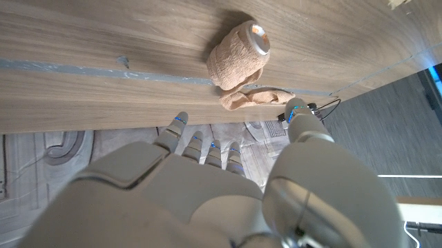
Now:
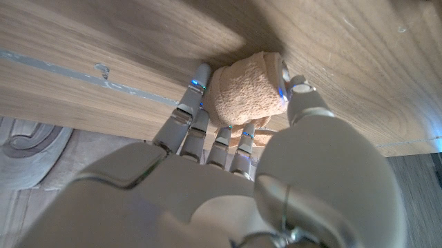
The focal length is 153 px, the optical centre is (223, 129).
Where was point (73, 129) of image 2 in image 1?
[94, 131]
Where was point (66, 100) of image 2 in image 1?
[91, 100]
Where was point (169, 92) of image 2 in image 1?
[177, 69]
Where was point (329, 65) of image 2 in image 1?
[302, 10]
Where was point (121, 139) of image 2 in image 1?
[137, 130]
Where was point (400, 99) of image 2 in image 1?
[367, 26]
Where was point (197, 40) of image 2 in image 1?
[197, 15]
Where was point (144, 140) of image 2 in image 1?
[157, 127]
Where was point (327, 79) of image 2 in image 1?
[303, 23]
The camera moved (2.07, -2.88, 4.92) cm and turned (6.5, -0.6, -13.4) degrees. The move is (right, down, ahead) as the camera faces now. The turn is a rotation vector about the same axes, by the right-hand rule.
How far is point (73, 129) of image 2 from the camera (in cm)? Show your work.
Same point in image 1: (94, 131)
Lens distortion: small
Corrected for the turn = (94, 131) rotated by (-6.5, 0.6, 13.4) degrees = (98, 119)
Parallax in x = 98 - 73 = 25 px
Pixels from centre = 98 - 223 = -125 px
Depth = (focal length · move right - pixels from centre · move ahead) / parallax = (153 · 2.07 - (-125) · 4.92) / 25 = (316.71 - (-615)) / 25 = 931.71 / 25 = 37.3 cm
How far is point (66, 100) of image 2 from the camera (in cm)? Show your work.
Same point in image 1: (91, 100)
Lens distortion: small
Corrected for the turn = (91, 100) rotated by (-6.5, 0.6, 13.4) degrees = (105, 89)
Parallax in x = 105 - 66 = 39 px
Pixels from centre = 105 - 223 = -118 px
Depth = (focal length · move right - pixels from centre · move ahead) / parallax = (153 · 2.07 - (-118) · 4.92) / 39 = (316.71 - (-580.56)) / 39 = 897.27 / 39 = 23.0 cm
